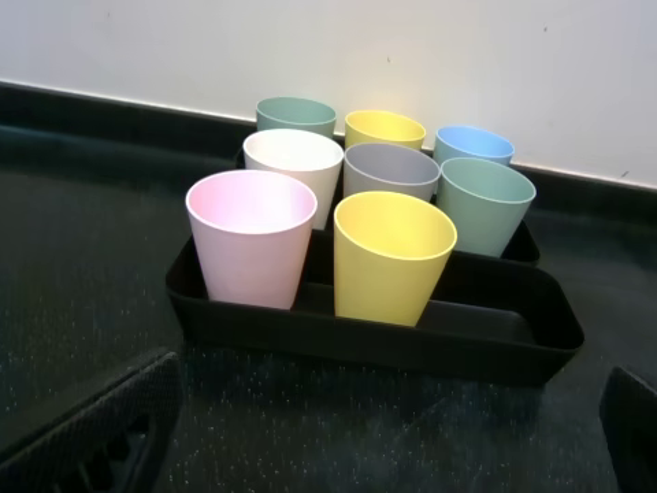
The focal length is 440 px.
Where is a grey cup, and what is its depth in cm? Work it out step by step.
Location: (385, 166)
Opposite edges: (344, 169), (439, 173)
Span in the image = sqrt((439 - 344)**2 + (173 - 169)**2) = 95 px
True span ~ 7.9 cm
Depth = focal length * true span / span in the image = 440 * 7.9 / 95 = 36.6 cm
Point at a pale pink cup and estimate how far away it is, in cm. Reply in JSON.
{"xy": [251, 207], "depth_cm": 31.3}
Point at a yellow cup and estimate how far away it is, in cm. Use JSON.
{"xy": [394, 230], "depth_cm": 31.9}
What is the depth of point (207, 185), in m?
0.286
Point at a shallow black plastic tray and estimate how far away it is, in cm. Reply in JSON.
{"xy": [519, 329], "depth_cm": 34.8}
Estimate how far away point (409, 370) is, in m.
0.293
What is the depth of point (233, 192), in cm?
30.4
